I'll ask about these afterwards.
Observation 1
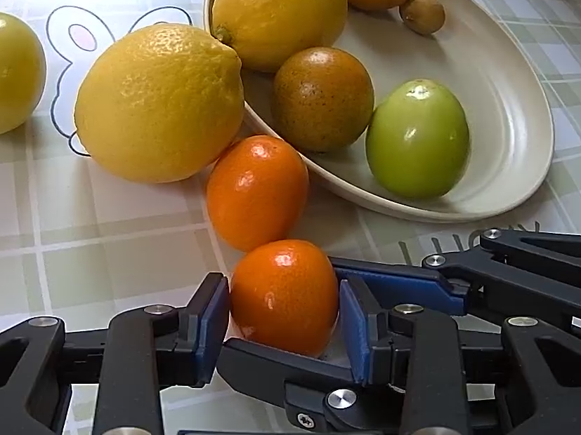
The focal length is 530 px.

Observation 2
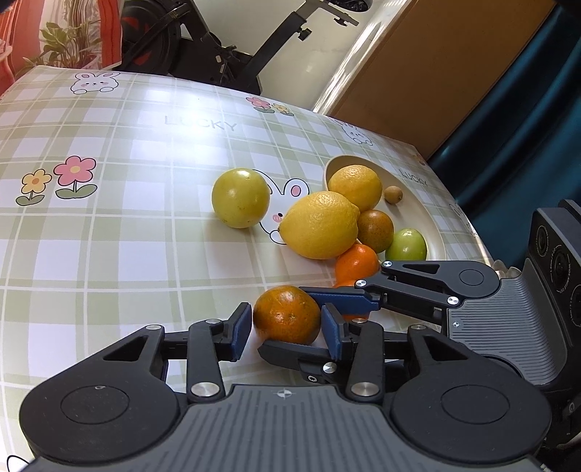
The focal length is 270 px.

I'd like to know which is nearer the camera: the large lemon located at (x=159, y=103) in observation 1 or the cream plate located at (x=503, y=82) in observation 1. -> large lemon
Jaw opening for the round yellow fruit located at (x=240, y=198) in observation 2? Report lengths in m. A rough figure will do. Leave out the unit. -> 0.04
